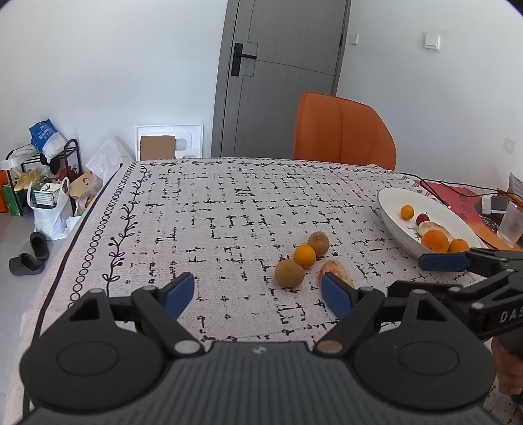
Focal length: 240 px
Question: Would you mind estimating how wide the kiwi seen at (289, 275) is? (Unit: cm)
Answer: It's about 2.8cm across.

